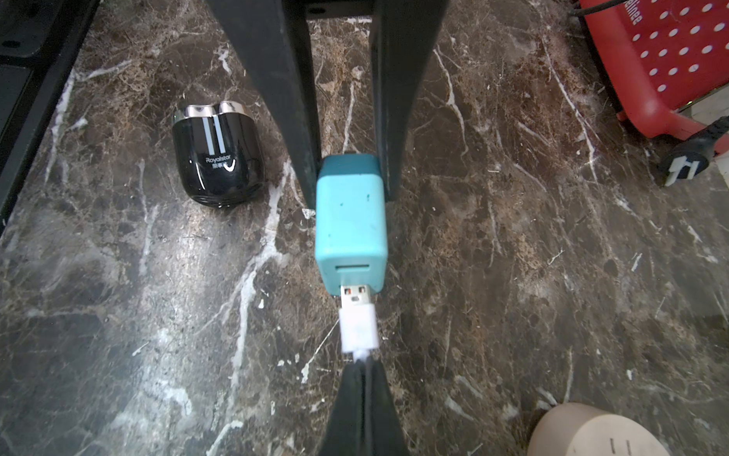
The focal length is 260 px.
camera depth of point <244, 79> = 0.24 m.
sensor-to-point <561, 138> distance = 0.29 m.
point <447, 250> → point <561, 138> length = 0.20 m.
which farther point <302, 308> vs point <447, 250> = Point <447, 250>.
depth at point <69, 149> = 0.19 m.
